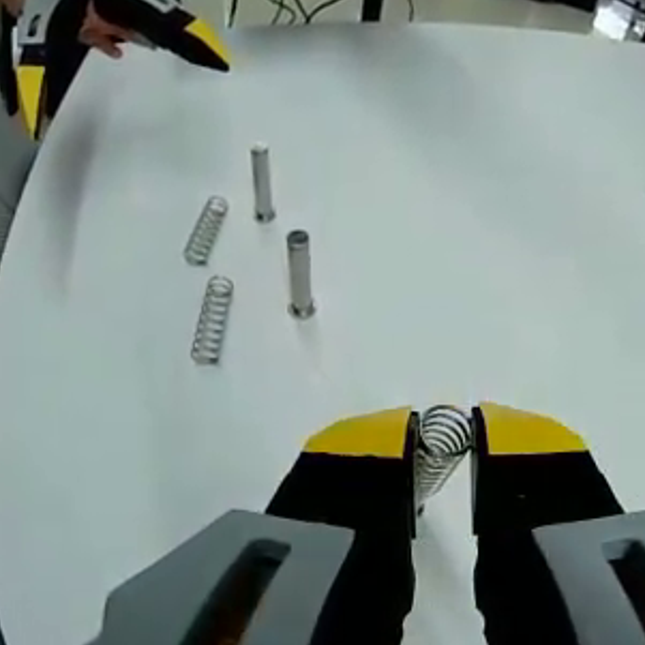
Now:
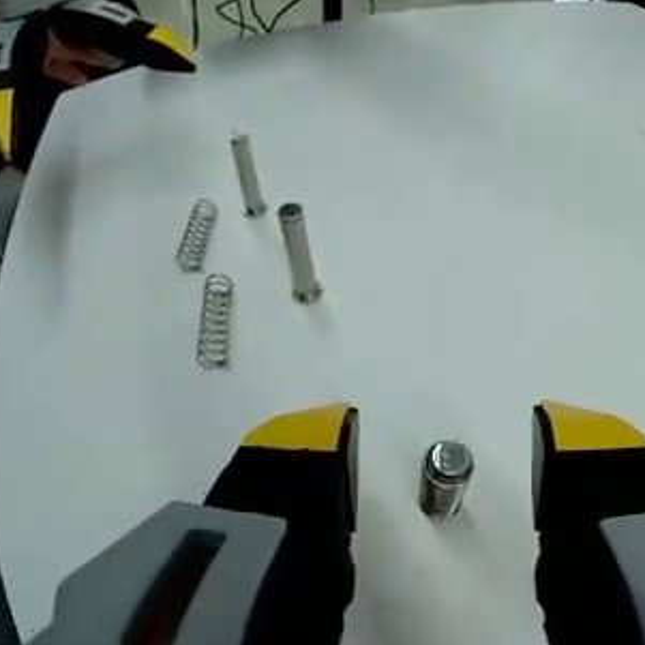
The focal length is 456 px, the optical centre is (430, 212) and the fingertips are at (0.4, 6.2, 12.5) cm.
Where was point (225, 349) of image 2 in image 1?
[219, 348]
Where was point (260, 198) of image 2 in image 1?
[270, 206]
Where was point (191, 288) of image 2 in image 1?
[195, 283]
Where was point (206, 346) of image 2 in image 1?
[201, 342]
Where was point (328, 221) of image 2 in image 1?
[333, 231]
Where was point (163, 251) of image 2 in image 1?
[173, 242]
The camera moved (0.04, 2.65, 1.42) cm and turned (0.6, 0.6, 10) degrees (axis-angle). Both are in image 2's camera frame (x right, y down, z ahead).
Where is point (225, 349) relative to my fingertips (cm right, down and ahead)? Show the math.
Same point in image 1: (219, 348)
Lens distortion: too large to triangulate
Depth ≈ 20.0 cm
Right of the camera ≈ -10.1 cm
Down from the camera ≈ 6.7 cm
From the fingertips = (right, down, depth) - fingertips = (-10.1, 6.7, 20.0) - (0.4, 6.2, 12.5) = (-10.5, 0.5, 7.5) cm
Between the fingers? no
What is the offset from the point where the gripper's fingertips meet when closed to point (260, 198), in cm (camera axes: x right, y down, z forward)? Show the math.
Same point in image 1: (270, 206)
Lens distortion: small
Corrected for the turn = (270, 206) rotated by (-0.6, -0.6, -10) degrees = (266, 239)
Disparity in y = 239 - 198 = 41 px
Pixels from centre = 239 - 212 = 27 px
Depth = (focal length × move down - pixels from centre × move ahead) / disparity = (456 × 2.65 - 27 × 1.42) / 41 = (1208.4 - 38.34) / 41 = 1170.06 / 41 = 28.5 cm
Right of the camera ≈ -11.2 cm
Down from the camera ≈ -0.9 cm
From the fingertips = (right, down, depth) - fingertips = (-11.2, -0.9, 28.5) - (0.4, 6.2, 12.5) = (-11.6, -7.1, 16.0) cm
Between the fingers? no
